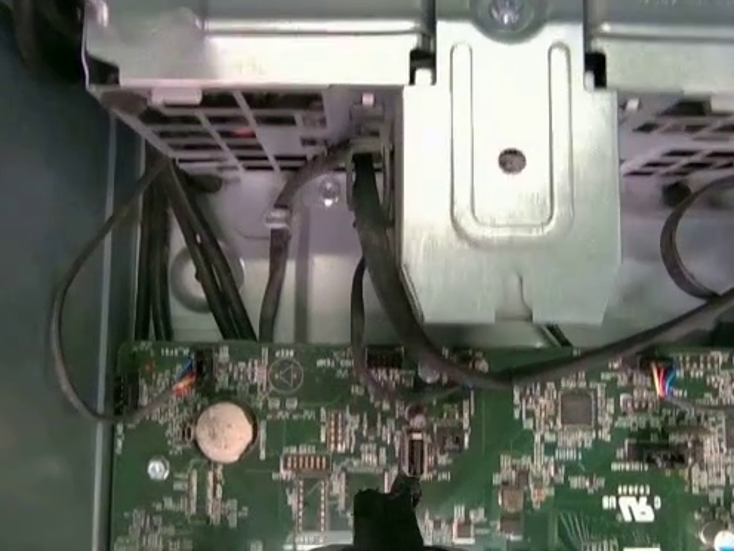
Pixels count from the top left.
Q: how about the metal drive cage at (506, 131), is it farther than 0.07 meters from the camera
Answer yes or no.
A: Yes.
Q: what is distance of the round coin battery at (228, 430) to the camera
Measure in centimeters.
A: About 20.1 centimeters.
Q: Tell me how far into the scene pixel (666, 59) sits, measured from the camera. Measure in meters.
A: About 0.136 meters.
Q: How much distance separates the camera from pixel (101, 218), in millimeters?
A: About 197 millimeters.
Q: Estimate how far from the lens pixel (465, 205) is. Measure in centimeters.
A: About 13.1 centimeters.
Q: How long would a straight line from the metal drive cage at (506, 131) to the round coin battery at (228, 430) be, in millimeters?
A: About 135 millimeters.
